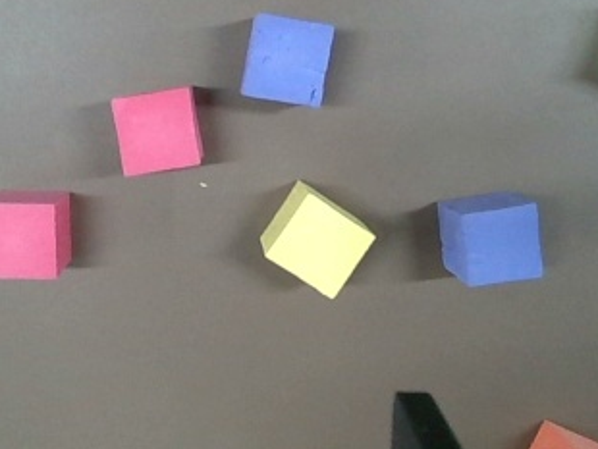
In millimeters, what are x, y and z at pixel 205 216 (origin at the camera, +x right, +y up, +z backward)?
(-79, 7, -628)

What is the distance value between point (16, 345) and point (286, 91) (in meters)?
0.321

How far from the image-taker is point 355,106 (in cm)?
62.2

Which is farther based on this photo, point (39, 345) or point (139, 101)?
point (39, 345)

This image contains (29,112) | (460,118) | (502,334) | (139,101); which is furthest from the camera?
(502,334)

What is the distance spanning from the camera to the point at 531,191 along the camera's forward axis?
65.4 cm

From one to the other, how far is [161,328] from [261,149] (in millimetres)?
176

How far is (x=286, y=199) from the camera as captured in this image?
629mm

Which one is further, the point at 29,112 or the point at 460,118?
the point at 460,118

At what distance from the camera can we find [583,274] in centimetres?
67.4

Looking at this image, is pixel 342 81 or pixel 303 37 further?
pixel 342 81

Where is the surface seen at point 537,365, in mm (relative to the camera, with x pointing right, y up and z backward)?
(204, -120, -687)

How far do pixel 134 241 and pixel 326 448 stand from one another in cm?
24.9

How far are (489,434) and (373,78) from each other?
33.0 cm

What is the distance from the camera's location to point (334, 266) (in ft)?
1.924

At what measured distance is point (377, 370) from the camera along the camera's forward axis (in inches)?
26.48

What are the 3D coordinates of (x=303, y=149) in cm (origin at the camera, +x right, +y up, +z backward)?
(0.3, 6.3, -62.5)

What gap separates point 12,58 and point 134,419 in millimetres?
326

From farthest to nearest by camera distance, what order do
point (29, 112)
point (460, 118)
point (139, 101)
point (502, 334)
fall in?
point (502, 334) → point (460, 118) → point (29, 112) → point (139, 101)

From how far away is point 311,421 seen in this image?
676mm

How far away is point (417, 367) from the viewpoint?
676 millimetres

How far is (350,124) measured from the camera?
624 mm

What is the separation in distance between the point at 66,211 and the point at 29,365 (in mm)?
144
